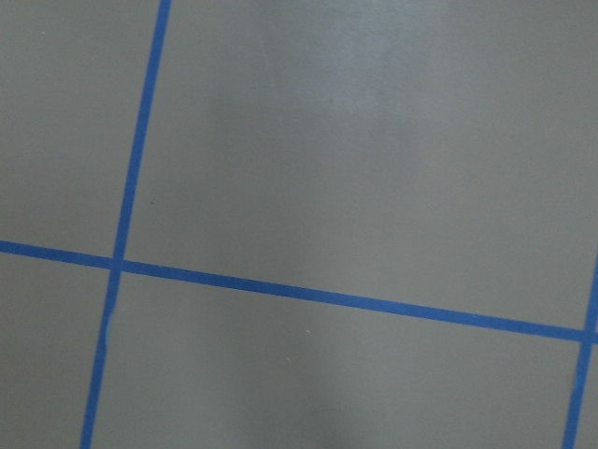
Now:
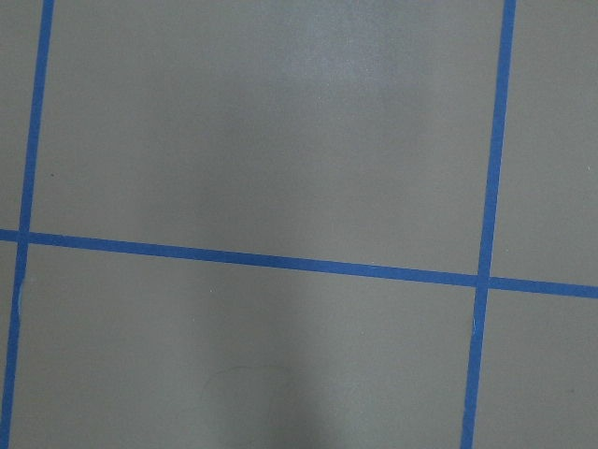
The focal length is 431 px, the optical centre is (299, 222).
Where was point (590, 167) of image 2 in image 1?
out of view
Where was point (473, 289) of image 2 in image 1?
[577, 344]
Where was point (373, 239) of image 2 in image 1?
[477, 287]
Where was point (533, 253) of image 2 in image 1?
out of view
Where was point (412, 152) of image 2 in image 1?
[521, 200]
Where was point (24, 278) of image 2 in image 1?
[114, 307]
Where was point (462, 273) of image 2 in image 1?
[565, 326]
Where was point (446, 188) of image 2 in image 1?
[554, 239]
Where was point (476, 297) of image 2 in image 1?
[580, 352]
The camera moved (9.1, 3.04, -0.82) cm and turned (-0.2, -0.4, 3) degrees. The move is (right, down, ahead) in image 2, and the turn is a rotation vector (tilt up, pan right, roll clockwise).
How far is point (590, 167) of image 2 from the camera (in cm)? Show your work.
In image 1: out of view, so can't triangulate
Estimated depth ≈ 36.2 cm
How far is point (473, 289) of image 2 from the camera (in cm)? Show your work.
In image 1: (577, 344)
Lens distortion: small
Without the rotation = (577, 344) rotated by (0.2, 0.4, -3) degrees = (587, 328)
Shift in x = 587 − 473 = 114 px
Pixels from centre = 587 − 299 = 288 px
Depth = (focal length × move right − pixels from centre × move ahead) ÷ shift = (431 × 9.1 − 288 × (-0.82)) ÷ 114 = (3922.1 − (-236.16)) ÷ 114 = 4158.26 ÷ 114 = 36.5 cm
